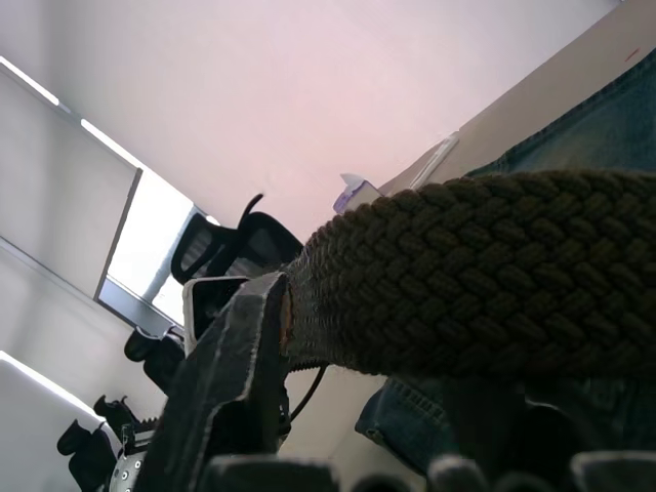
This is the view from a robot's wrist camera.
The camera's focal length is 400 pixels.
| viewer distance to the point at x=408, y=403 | 300 millimetres |
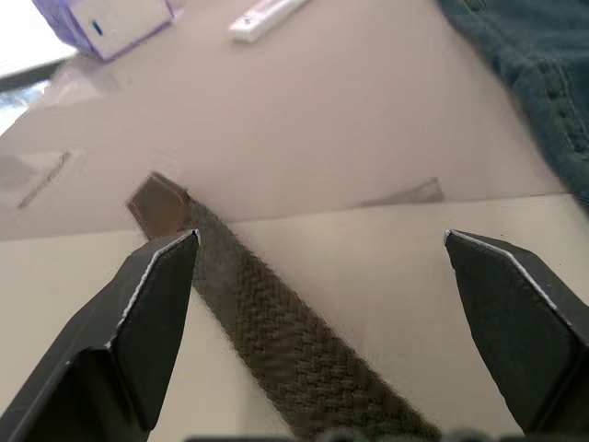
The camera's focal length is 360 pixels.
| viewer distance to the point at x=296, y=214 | 170 millimetres |
